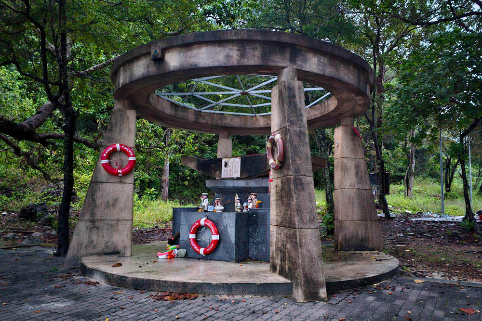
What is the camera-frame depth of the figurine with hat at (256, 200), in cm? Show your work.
Edge pixels: (254, 192), (257, 208)
True span across the view ≈ 41.5 cm
Apparent span = sqrt((257 - 254)^2 + (208 - 192)^2) = 16 px
Focal length ≈ 330 px
Depth = focal length * true span / apparent span = 330 * 41.5 / 16 = 855.9 cm
